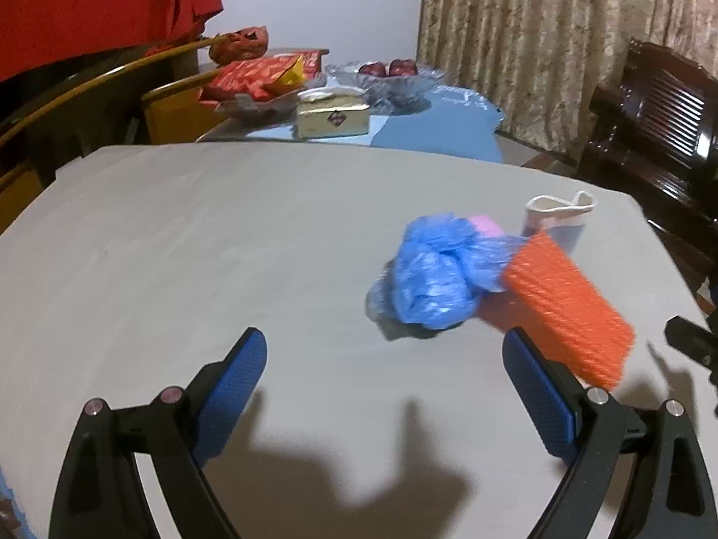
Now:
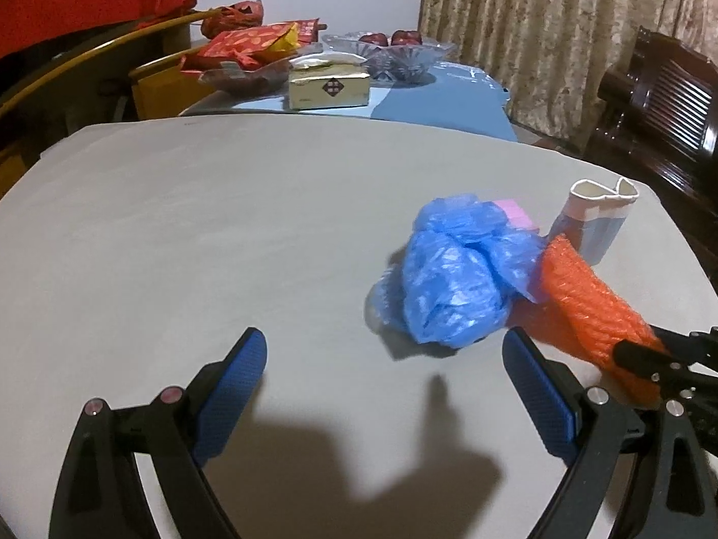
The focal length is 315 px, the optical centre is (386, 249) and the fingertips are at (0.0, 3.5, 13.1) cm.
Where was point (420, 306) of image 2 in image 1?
[404, 295]
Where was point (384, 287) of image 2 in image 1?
[380, 286]
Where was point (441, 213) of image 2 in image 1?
[423, 228]
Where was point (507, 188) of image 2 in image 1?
[484, 205]
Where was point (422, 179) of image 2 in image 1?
[413, 199]
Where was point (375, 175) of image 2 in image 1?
[373, 197]
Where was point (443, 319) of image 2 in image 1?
[422, 306]
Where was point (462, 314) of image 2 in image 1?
[437, 302]
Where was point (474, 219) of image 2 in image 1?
[449, 232]
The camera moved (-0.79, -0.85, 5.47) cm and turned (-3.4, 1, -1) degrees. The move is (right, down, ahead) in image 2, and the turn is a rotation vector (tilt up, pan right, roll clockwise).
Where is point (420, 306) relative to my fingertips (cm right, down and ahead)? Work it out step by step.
Match in image 1: (404, 295)
Lens distortion: small
Corrected for the turn = (404, 295) rotated by (3.4, -1, 1) degrees = (398, 276)
Parallax in y = 276 - 306 = -30 px
Pixels from centre = 276 - 249 = 27 px
Depth = (focal length * move down - pixels from centre * move ahead) / parallax = (315 * (-0.85) - 27 * 5.47) / (-30) = (-267.75 - 147.69) / (-30) = -415.44 / (-30) = 13.8 cm
Right of the camera = (x - centre x) * depth / focal length = (420 - 386) * 13.8 / 315 = 1.5 cm
Down from the camera = (y - centre y) * depth / focal length = (306 - 249) * 13.8 / 315 = 2.5 cm
From the fingertips = (right, down, depth) - fingertips = (1.5, 2.5, 13.8) - (0.0, 3.5, 13.1) = (1.5, -1.0, 0.7) cm
Is that point where the fingertips would close? maybe
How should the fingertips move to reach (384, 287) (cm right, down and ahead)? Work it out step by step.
Match in image 1: (380, 286)
Lens distortion: small
Corrected for the turn = (380, 286) rotated by (3.4, -1, 1) degrees = (374, 267)
Parallax in y = 267 - 287 = -20 px
Pixels from centre = 267 - 249 = 18 px
Depth = (focal length * move down - pixels from centre * move ahead) / parallax = (315 * (-0.85) - 18 * 5.47) / (-20) = (-267.75 - 98.46) / (-20) = -366.21 / (-20) = 18.3 cm
Right of the camera = (x - centre x) * depth / focal length = (384 - 386) * 18.3 / 315 = -0.1 cm
Down from the camera = (y - centre y) * depth / focal length = (287 - 249) * 18.3 / 315 = 2.2 cm
From the fingertips = (right, down, depth) - fingertips = (-0.1, 2.2, 18.3) - (0.0, 3.5, 13.1) = (-0.1, -1.3, 5.2) cm
Is that point where the fingertips would close? no
